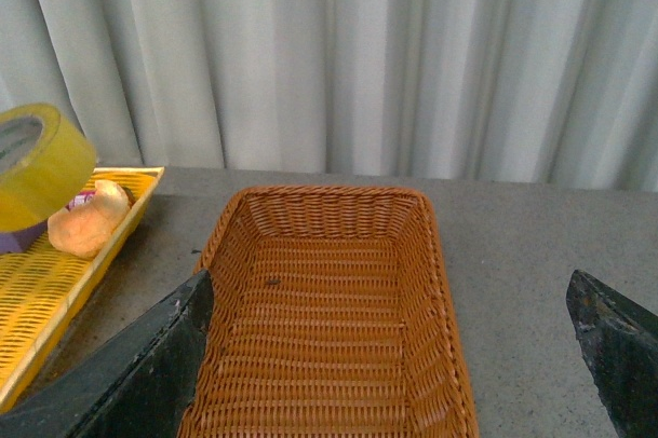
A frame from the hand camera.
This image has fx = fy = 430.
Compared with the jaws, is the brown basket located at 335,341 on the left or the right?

Left

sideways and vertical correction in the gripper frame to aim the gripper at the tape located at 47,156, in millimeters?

Left 282 millimeters, down 104 millimeters

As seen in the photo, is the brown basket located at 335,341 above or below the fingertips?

Below

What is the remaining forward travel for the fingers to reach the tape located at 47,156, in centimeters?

27.3 centimeters

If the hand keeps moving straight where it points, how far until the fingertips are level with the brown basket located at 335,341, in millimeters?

206 millimeters

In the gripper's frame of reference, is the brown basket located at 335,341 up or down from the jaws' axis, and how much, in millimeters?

Down 269 millimeters

